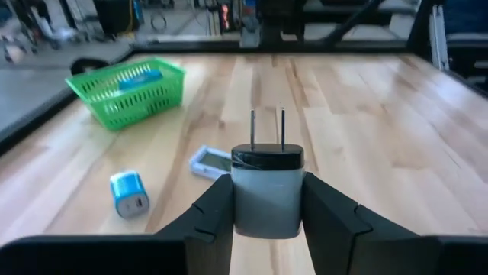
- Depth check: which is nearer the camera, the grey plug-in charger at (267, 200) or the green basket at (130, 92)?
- Should be the grey plug-in charger.
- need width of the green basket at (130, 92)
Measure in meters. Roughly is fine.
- That'd be about 0.14 meters.
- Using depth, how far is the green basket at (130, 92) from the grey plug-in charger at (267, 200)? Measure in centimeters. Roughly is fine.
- My estimate is 32 centimeters.
